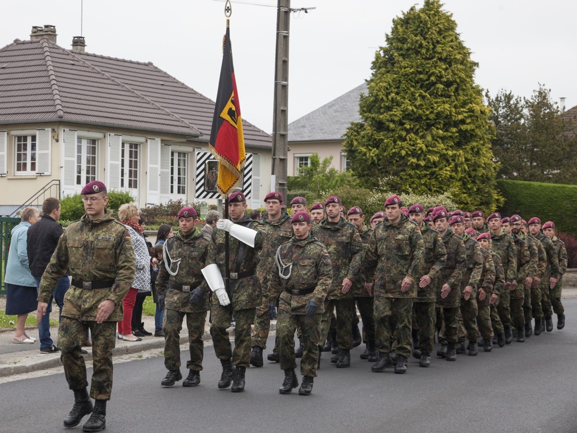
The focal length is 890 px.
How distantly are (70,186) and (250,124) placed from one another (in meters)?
11.3

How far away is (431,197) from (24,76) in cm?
1571

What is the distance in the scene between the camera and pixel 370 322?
12.3 metres

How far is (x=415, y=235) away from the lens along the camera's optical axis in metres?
11.2

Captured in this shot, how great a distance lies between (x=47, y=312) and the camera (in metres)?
11.8

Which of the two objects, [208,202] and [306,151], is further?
[306,151]

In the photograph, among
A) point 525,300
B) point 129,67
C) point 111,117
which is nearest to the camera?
point 525,300

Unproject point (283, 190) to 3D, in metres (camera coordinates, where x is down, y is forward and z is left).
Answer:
(-0.49, 16.58, 0.10)

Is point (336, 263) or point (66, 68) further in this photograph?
point (66, 68)

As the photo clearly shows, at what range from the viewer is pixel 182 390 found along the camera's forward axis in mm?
9519

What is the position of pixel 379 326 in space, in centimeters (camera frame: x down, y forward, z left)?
(141, 1129, -116)

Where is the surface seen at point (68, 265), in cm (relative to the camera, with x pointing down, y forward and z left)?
(44, 800, 199)

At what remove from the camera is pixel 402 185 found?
109ft

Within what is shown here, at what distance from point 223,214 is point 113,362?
3.45 meters

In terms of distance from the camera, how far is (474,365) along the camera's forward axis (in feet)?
39.6

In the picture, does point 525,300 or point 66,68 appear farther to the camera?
point 66,68

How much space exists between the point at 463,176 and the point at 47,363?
81.6 ft

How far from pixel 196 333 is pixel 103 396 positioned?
2089 millimetres

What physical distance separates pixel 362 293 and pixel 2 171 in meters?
21.9

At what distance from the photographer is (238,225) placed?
9.59m

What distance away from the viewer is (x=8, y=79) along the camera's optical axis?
3321cm

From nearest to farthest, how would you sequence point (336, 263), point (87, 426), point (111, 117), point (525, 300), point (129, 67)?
point (87, 426), point (336, 263), point (525, 300), point (111, 117), point (129, 67)

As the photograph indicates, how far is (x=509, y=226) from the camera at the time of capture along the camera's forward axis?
50.1 ft
